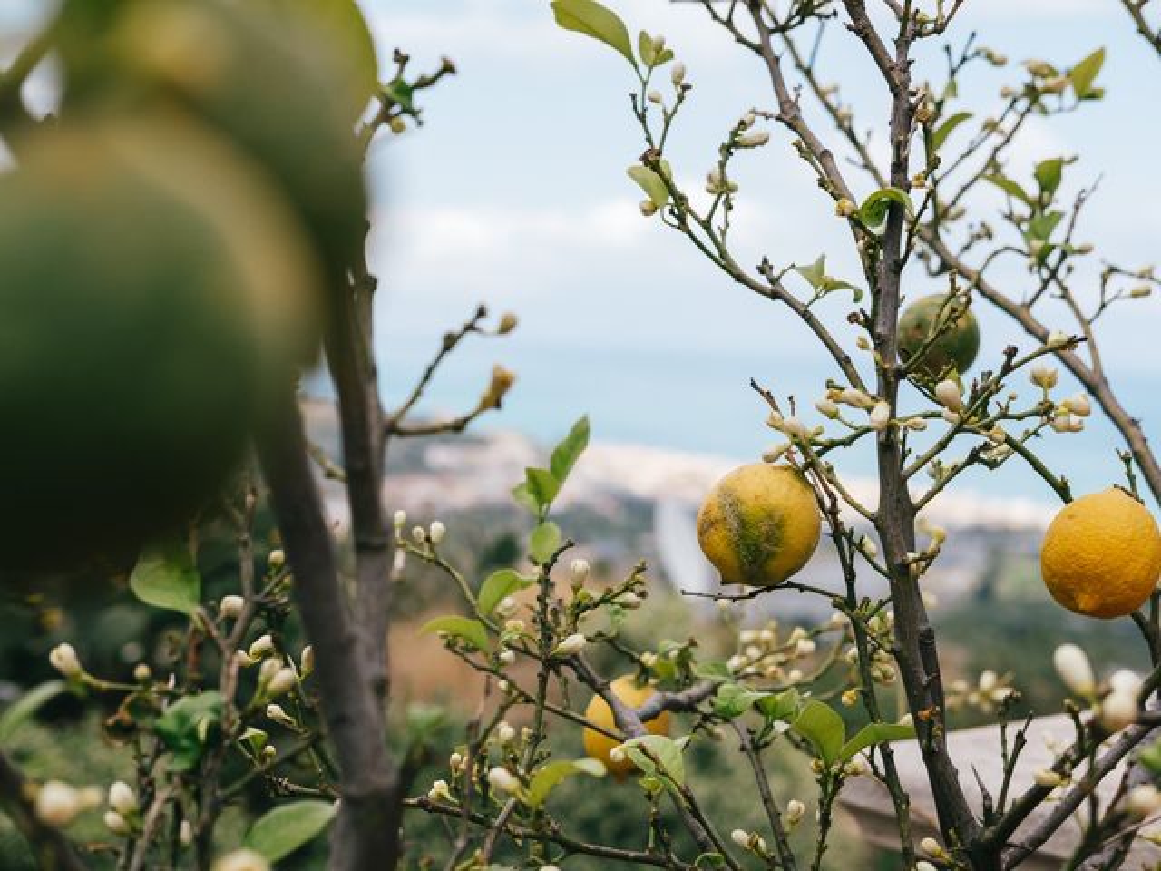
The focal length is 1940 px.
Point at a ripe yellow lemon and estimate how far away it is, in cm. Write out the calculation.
Location: (759, 525)
Opposite edges: (719, 570), (800, 474)
Size in pixels = sqrt((800 - 719)^2 + (570 - 474)^2) = 126 px
True size: about 6.9 cm
Distance = focal length * true size / size in pixels = 1940 * 6.9 / 126 = 106.2 cm
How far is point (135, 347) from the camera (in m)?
0.584
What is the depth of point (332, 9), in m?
0.669
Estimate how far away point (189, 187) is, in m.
0.586
